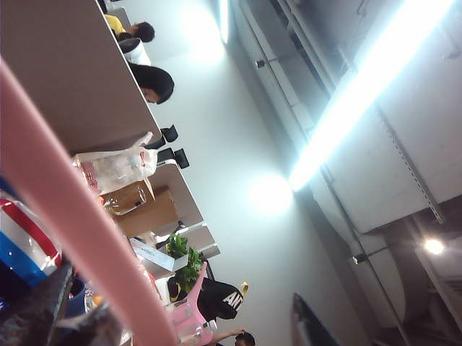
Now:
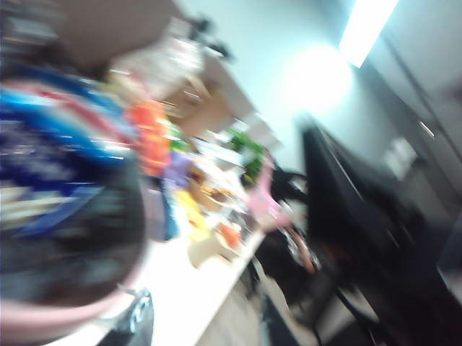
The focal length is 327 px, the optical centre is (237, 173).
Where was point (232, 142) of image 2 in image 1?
[166, 243]
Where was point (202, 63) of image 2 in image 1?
[155, 168]
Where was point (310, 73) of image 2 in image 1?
[256, 190]
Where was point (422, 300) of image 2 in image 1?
out of view
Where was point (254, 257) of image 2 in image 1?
out of view
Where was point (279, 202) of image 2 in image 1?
[206, 315]
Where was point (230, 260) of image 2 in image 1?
out of view
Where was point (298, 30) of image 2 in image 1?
[250, 151]
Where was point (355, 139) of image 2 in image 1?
[290, 259]
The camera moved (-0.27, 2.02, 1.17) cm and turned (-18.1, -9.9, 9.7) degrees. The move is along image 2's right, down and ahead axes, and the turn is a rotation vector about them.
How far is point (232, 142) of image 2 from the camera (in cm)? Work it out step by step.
In image 1: (166, 243)
Lens distortion: small
With the camera's turn undone = (166, 243) rotated by (18.1, 9.9, -9.7) degrees = (228, 144)
Disparity in x = 228 - 232 = -4 px, too small to triangulate
Estimated depth ≈ 162.6 cm
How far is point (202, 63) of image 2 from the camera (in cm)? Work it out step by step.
In image 1: (155, 168)
Lens distortion: small
With the camera's turn undone = (155, 168) rotated by (18.1, 9.9, -9.7) degrees = (202, 72)
Disparity in y = 72 - 63 = 9 px, too small to triangulate
Estimated depth ≈ 115.4 cm
